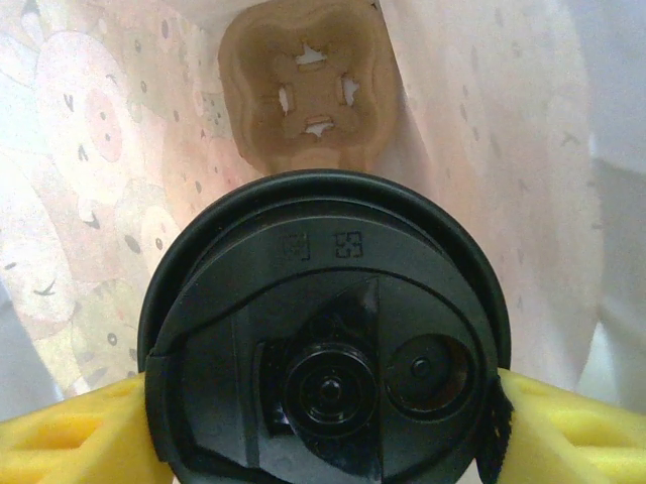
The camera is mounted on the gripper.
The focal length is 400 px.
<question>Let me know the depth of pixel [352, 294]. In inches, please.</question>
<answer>around 3.0 in</answer>
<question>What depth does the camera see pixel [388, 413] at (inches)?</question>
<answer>around 3.1 in</answer>
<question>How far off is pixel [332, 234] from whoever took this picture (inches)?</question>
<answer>around 3.0 in</answer>
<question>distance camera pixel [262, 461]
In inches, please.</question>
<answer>around 3.1 in</answer>
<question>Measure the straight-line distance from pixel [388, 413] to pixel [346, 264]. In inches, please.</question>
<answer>around 1.2 in</answer>
